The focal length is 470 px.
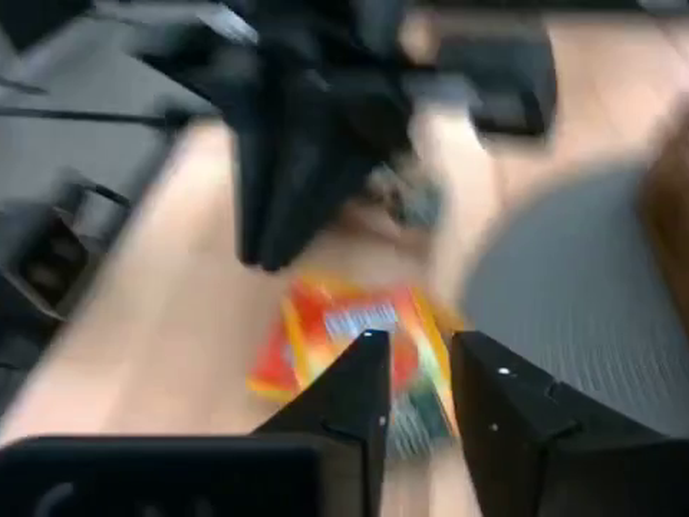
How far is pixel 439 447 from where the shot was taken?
0.610 ft

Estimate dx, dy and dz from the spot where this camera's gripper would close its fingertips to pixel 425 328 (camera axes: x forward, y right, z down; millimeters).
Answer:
(96, 18, 11)

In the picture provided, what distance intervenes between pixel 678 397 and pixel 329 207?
17.2 centimetres

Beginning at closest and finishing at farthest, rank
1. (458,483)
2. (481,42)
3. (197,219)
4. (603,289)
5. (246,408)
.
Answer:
(481,42) → (458,483) → (246,408) → (603,289) → (197,219)

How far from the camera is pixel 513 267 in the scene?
248 millimetres

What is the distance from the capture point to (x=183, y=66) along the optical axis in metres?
0.20

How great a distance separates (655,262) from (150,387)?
0.27 m

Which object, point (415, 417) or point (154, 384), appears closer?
point (415, 417)

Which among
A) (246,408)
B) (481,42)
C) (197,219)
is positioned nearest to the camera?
(481,42)

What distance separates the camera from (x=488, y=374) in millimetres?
78

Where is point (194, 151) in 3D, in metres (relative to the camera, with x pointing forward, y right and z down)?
(0.341, -0.106, -0.076)

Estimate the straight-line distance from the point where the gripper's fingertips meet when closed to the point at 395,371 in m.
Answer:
0.09

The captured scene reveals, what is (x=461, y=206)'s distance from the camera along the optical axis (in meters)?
0.28

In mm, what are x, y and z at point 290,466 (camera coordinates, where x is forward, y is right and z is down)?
(36, -4, 16)

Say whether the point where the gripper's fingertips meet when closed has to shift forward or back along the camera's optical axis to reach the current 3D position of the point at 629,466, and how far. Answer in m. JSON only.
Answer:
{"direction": "back", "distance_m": 0.066}

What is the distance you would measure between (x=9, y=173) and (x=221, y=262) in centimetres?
185.6

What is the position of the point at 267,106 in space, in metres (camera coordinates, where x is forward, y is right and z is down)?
(0.182, -0.029, -0.058)

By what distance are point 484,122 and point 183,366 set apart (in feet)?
0.56

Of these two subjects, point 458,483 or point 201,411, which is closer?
point 458,483

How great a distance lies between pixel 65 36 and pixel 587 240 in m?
2.95

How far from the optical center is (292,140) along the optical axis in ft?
0.58

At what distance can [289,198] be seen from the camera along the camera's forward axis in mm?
181

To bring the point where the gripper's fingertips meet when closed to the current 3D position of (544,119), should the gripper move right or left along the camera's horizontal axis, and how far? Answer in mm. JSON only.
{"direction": "right", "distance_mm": 52}

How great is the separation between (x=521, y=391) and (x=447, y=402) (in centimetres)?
12.1

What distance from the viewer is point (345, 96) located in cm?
16.5

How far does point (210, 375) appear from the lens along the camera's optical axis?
21.7 cm
